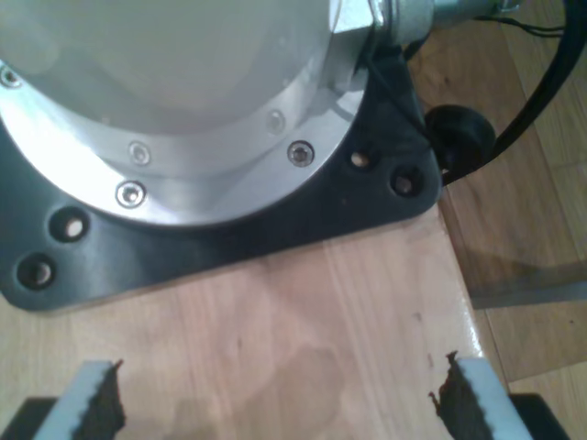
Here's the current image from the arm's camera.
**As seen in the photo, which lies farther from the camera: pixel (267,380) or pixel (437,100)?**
pixel (437,100)

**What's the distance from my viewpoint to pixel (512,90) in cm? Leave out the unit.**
104.2

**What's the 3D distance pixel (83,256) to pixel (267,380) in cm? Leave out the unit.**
7.0

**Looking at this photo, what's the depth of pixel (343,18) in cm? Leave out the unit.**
10.0

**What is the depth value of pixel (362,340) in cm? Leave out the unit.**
18.3

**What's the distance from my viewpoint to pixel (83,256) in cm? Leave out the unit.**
17.7

